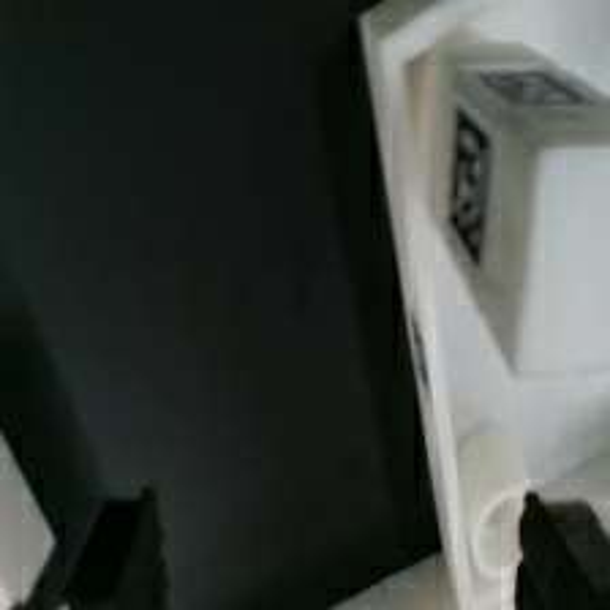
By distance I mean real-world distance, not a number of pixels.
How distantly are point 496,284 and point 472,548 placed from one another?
0.117 meters

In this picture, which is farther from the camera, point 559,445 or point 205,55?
point 559,445

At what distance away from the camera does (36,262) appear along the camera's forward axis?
17.9 centimetres

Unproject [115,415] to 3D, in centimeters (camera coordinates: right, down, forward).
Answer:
(-9.0, 3.0, 20.1)

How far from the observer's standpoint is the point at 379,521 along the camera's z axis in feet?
0.760

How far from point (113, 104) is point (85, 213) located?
2.9 centimetres

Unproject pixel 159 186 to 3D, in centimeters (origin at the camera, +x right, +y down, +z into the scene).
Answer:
(-6.1, -2.6, 17.5)

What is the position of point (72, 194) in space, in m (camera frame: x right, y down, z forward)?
(-0.095, -0.024, 0.173)

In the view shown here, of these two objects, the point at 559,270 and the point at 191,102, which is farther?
the point at 191,102

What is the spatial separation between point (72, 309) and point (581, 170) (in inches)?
7.35

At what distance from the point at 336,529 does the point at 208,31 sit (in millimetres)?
153

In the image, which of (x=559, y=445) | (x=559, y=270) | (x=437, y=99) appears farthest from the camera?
(x=559, y=445)

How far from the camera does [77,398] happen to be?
19.8cm

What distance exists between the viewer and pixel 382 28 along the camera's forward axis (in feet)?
0.503

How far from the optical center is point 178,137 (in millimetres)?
171

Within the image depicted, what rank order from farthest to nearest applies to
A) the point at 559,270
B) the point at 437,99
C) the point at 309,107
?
the point at 309,107, the point at 437,99, the point at 559,270

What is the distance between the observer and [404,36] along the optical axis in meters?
0.140

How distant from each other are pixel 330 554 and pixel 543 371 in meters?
0.150

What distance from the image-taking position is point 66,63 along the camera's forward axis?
16.1 cm

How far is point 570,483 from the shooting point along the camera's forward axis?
0.221 m

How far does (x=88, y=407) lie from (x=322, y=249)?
0.115 m

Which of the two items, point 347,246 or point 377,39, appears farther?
point 347,246

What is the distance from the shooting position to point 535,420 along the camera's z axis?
22.0 cm
